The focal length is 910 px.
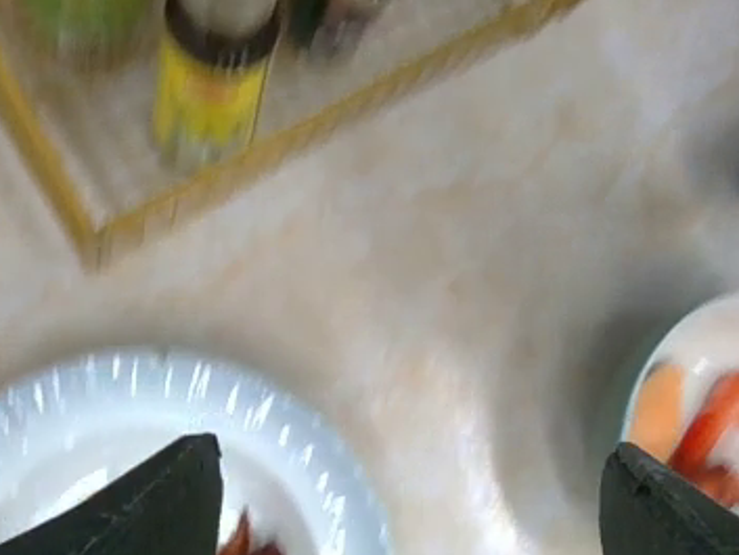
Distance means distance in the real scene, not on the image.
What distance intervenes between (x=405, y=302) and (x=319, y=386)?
2.36 inches

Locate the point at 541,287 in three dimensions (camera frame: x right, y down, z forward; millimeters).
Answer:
(90, 6, 472)

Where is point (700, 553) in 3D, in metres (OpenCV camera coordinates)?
(0.036, 0.030, 0.095)

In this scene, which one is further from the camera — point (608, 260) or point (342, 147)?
point (608, 260)

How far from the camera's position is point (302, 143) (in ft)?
1.451

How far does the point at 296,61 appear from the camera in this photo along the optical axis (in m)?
0.449

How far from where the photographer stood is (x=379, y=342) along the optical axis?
446 mm

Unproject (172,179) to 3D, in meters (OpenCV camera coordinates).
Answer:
(-0.091, -0.045, 0.427)

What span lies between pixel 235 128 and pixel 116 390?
11.9 cm

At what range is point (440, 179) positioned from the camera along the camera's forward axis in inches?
18.27

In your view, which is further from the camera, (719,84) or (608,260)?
(719,84)

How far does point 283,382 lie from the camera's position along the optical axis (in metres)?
0.430

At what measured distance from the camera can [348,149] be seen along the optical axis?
453 mm

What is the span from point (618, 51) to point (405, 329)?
198mm

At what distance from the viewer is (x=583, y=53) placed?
1.624 feet

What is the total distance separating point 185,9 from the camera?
0.272 meters

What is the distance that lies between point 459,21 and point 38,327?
0.842 ft

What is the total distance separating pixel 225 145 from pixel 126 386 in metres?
0.107

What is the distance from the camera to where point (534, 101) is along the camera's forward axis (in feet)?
1.587

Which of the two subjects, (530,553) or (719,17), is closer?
(530,553)

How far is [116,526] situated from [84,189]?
33.4cm

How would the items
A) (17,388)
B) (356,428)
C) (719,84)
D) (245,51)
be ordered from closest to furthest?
(245,51) < (17,388) < (356,428) < (719,84)

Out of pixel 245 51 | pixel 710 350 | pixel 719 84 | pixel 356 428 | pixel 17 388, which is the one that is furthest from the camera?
pixel 719 84
